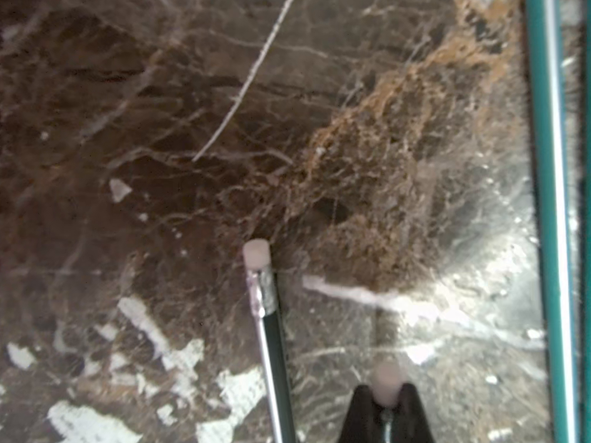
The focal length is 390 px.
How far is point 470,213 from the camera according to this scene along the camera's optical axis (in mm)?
103

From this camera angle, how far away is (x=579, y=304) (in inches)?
4.03

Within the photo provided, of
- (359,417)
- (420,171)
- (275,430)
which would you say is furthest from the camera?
(275,430)

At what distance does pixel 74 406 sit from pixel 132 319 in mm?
44

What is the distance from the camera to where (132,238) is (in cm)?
13.4

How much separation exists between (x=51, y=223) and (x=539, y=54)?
14.5cm

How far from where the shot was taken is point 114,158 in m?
0.12

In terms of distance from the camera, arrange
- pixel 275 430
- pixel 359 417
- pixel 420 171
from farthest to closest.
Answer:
pixel 275 430 > pixel 420 171 > pixel 359 417

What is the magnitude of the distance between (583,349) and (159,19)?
5.79 inches

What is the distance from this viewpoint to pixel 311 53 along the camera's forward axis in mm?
100

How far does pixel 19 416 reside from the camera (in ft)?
0.57

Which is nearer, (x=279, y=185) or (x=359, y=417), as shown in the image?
(x=359, y=417)

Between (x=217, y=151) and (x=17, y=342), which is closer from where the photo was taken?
(x=217, y=151)

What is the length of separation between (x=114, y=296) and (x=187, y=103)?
0.07 meters

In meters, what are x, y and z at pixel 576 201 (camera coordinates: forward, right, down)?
(0.093, 0.075, -0.005)

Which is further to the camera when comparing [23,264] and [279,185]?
[23,264]

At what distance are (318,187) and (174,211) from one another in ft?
0.14

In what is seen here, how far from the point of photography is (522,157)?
0.09 metres

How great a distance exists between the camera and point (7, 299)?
0.506 feet

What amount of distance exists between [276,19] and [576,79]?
0.08 m

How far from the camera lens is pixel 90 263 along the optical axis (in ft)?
0.46

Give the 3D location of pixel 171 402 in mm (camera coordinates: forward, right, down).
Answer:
(154, -39, 57)

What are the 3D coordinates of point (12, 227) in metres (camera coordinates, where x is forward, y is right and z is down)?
(0.143, -0.082, 0.000)
